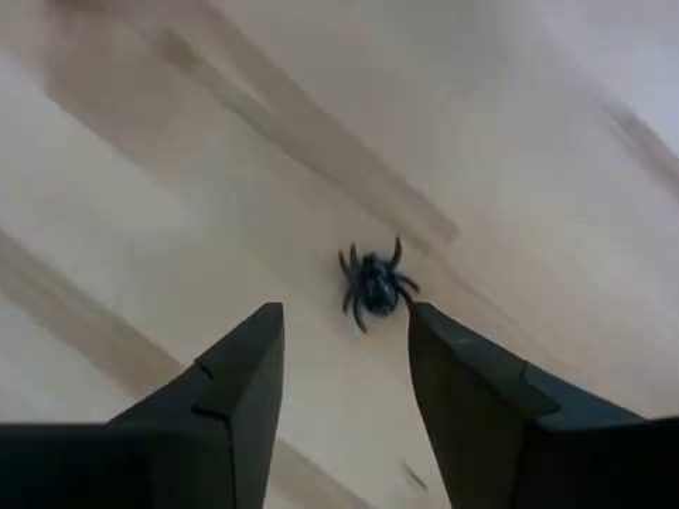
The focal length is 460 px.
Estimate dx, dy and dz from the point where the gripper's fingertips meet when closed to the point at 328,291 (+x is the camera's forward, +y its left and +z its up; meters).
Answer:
(0.054, 0.008, 0.005)

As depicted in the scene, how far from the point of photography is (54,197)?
14.8 centimetres

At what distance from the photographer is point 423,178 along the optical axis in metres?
0.165

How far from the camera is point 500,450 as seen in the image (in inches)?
2.71

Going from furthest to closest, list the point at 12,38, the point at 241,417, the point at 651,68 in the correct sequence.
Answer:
the point at 651,68 > the point at 12,38 > the point at 241,417

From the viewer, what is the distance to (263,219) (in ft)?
0.519

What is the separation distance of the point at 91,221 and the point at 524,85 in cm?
15.8

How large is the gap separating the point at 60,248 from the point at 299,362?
0.091 meters

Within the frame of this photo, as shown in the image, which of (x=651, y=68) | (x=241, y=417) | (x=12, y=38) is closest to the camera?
(x=241, y=417)

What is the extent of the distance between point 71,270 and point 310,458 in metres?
0.107

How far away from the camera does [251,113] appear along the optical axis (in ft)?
0.507

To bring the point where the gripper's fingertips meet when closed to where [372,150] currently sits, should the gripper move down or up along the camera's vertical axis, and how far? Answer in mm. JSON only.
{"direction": "up", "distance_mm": 54}

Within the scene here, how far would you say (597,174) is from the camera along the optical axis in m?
0.173

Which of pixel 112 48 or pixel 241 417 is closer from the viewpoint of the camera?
pixel 241 417

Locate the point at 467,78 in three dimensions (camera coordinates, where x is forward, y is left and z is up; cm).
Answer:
(16.4, -4.5, 6.2)

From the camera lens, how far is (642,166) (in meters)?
0.175

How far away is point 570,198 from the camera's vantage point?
172 mm

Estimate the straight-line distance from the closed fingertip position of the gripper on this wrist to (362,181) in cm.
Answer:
6.8

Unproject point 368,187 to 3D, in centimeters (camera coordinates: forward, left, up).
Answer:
(16.2, -1.0, 2.4)

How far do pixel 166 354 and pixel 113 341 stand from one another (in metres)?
0.018

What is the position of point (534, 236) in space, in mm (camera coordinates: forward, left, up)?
(172, -71, 7)

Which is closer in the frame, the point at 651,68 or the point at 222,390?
the point at 222,390

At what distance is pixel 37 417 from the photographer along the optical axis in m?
0.153

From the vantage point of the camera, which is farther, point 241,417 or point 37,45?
point 37,45

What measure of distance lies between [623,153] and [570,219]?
31mm

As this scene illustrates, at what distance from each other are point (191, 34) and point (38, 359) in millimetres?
122

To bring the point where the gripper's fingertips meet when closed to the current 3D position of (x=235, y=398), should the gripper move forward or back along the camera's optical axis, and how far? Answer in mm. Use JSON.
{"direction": "back", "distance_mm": 47}
